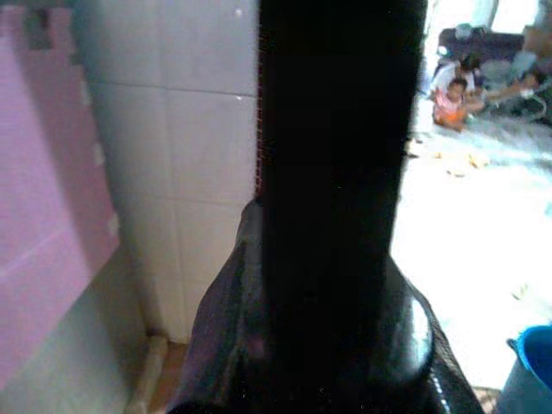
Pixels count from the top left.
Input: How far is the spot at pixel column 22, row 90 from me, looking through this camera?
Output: The spot at pixel column 22, row 90 sits about 41.1 cm away.
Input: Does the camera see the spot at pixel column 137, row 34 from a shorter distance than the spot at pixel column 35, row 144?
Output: no
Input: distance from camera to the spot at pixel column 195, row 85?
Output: It's roughly 61.7 cm from the lens.
